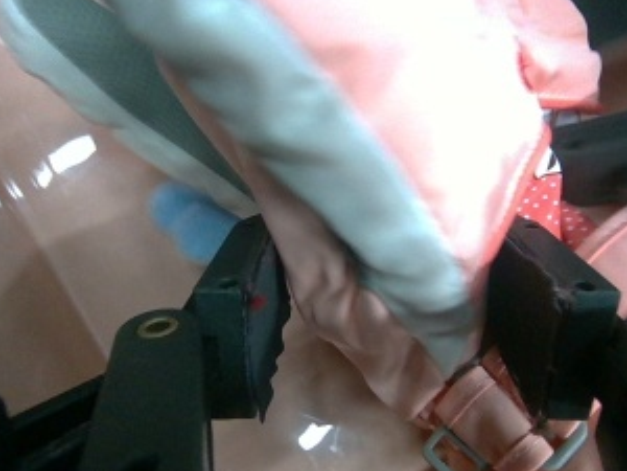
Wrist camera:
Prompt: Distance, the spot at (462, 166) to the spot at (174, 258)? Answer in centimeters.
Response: 10.9 centimeters

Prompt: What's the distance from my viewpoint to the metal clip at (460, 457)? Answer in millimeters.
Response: 95 millimeters

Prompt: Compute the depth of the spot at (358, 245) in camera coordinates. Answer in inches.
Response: 3.2 inches

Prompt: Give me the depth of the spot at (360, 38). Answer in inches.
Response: 2.7 inches

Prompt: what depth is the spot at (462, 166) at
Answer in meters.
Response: 0.078 meters

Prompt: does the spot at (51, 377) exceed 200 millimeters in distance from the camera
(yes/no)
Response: no

